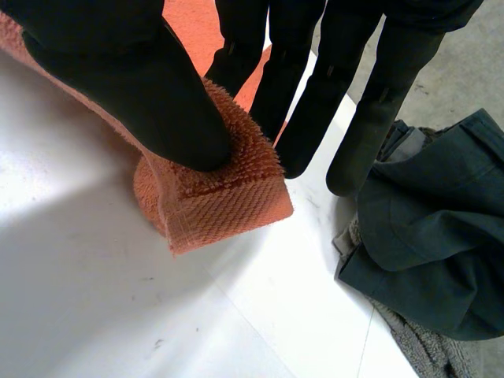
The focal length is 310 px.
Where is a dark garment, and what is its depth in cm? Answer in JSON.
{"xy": [425, 228], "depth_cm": 22.2}
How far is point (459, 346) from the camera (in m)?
0.266
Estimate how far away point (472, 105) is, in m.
0.542
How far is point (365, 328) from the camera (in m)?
0.274
